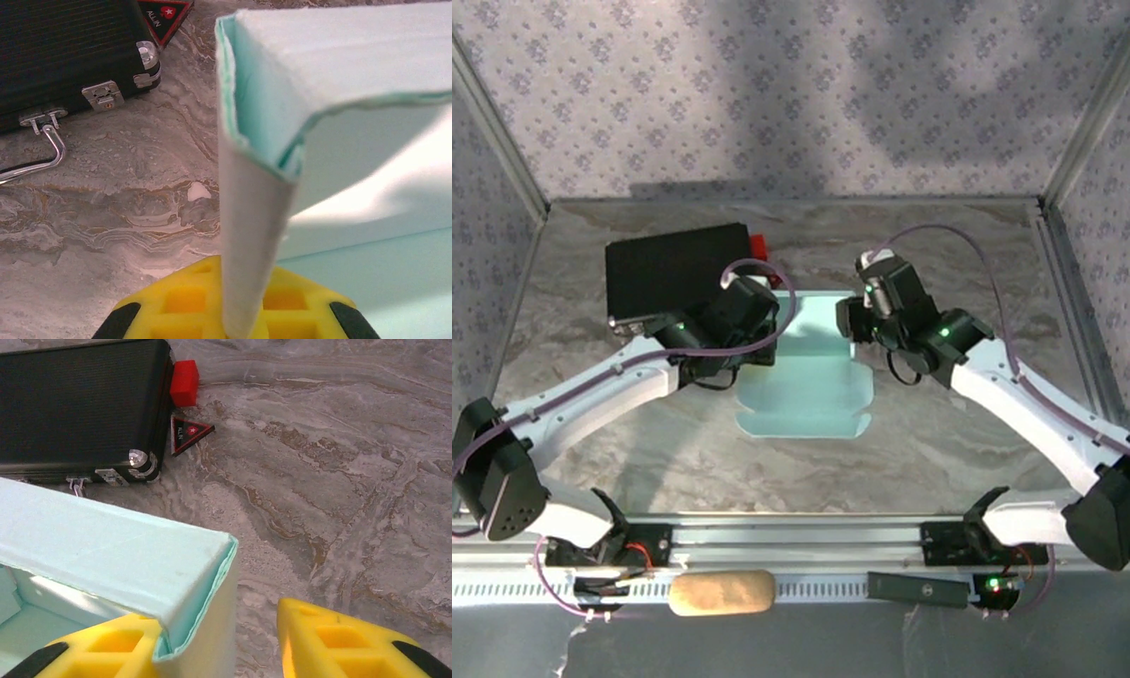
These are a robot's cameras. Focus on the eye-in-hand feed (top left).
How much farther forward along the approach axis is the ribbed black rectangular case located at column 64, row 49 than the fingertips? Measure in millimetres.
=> 149 mm
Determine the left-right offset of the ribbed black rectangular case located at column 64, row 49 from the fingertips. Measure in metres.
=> 0.124 m left
